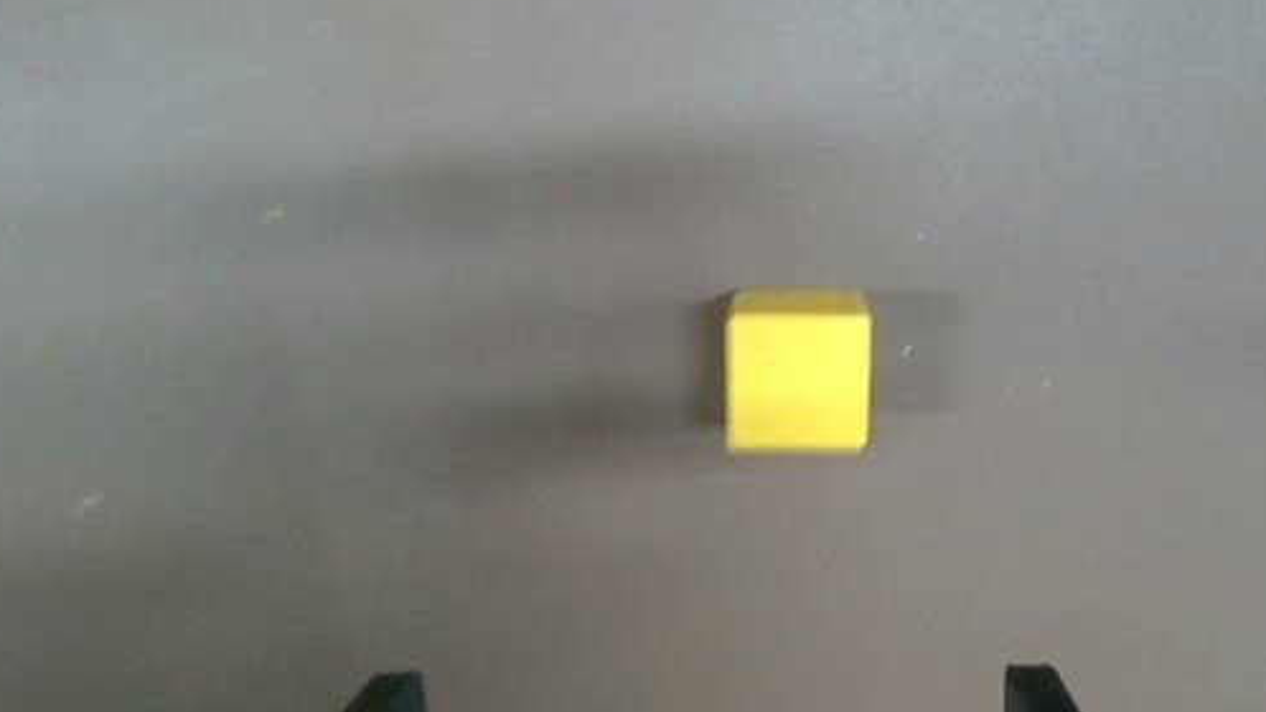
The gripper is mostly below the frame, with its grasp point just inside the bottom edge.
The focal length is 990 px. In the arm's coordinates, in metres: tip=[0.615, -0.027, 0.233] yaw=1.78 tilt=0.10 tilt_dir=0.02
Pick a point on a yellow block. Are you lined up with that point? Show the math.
Yellow block: pixel (794, 339)
Going straight down, the gripper lands at: (755, 386)
Offset right in the image ≈ 0.014 m
Offset up in the image ≈ 0.017 m
Image right, in the arm's axes = (cos(yaw), sin(yaw)) = (cos(1.78), sin(1.78)) = (-0.208, 0.978)
Image up, in the arm's axes = (-sin(yaw), cos(yaw)) = (-0.978, -0.208)
Move = offset right × image right + offset up × image up = 0.014 × (-0.208, 0.978) + 0.017 × (-0.978, -0.208) = (-0.020, 0.010) m
Goal = tip + move = (0.615, -0.027) + (-0.020, 0.010) = (0.595, -0.017) m
Distance to move = √((-0.020)² + 0.010²) = 0.022 m
Lined up (within 0.02 m)? 0.022 ≥ 0.02, so no
